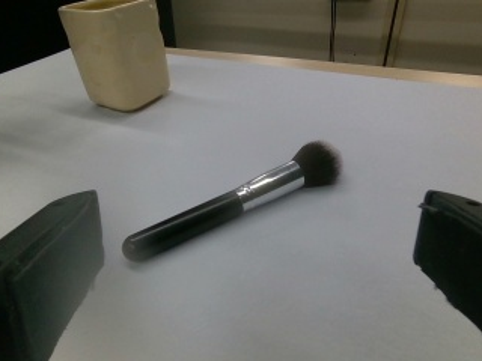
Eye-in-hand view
- I'm curious how wide the polished metal ferrule is.
- ~18 mm
- How wide is the handle seen at (190,223) from the gripper's point of view?
- ~16 mm
- Depth reading at the handle seen at (190,223)?
- ~206 mm
- Please report the distance between the lens and the brush seen at (312,170).
- ~234 mm
